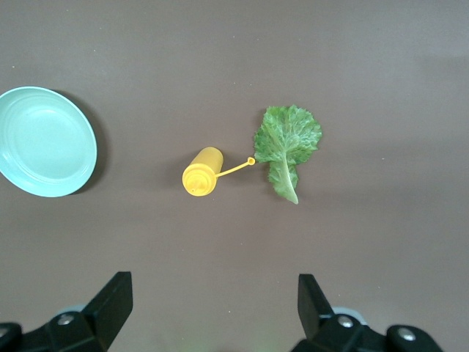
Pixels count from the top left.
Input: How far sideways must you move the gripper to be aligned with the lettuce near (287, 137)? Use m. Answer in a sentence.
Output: The lateral shift required before the jaws line up with the lettuce near (287, 137) is 0.103 m to the right.
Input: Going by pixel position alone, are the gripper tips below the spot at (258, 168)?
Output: Yes.
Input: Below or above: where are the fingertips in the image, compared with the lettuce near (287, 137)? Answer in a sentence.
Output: In the image, the fingertips are below the lettuce near (287, 137).
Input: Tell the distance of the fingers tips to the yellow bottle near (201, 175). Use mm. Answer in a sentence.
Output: The straight-line distance between the gripper tips and the yellow bottle near (201, 175) is 227 mm.
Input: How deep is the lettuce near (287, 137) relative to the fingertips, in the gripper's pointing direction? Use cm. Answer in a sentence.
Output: In the pointing direction, the distance still to close between the jaws and the lettuce near (287, 137) is 34.1 cm.
